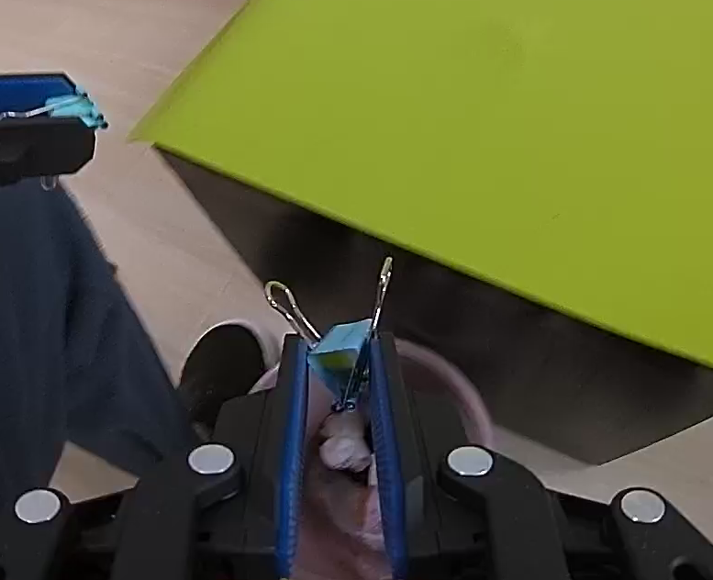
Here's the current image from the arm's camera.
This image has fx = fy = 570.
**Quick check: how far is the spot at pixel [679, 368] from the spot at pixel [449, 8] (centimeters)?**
27.3 centimeters

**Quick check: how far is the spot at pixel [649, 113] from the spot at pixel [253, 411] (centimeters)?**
30.0 centimeters

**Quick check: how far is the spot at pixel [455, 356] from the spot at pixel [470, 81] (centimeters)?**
21.7 centimeters

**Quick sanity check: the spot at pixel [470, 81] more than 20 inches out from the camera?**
Nope

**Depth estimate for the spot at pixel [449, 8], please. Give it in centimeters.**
35.0 centimeters

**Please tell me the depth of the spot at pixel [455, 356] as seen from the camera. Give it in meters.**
0.444 meters

